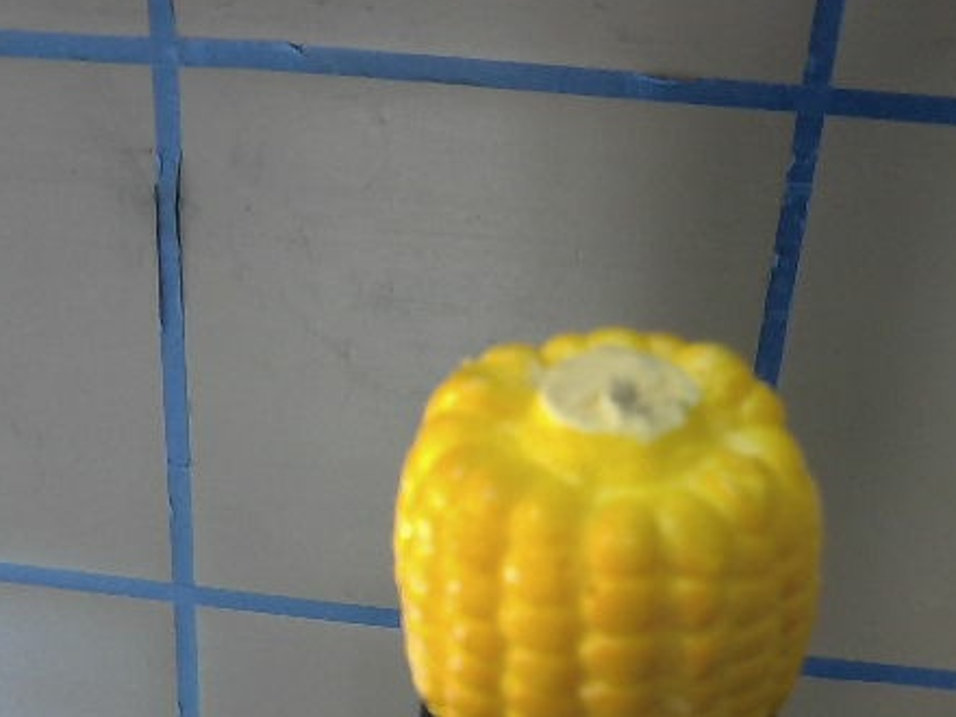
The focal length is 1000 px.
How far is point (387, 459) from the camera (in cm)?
42.2
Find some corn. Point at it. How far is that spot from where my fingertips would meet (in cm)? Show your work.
Where the fingertips would meet: pixel (581, 701), depth ≈ 16.0 cm
Corn: pixel (611, 516), depth ≈ 9.7 cm
Forward = object depth − fingertip depth = 9.7 − 16.0 = -6.3 cm
Right of the fingertips ≈ -0.2 cm
Down from the fingertips ≈ -4.1 cm
Distance = √(forward² + right² + down²) = √((-6.3)² + (-0.2)² + (-4.1)²) = 7.5 cm
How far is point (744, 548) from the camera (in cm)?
9.9
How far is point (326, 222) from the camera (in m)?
0.39
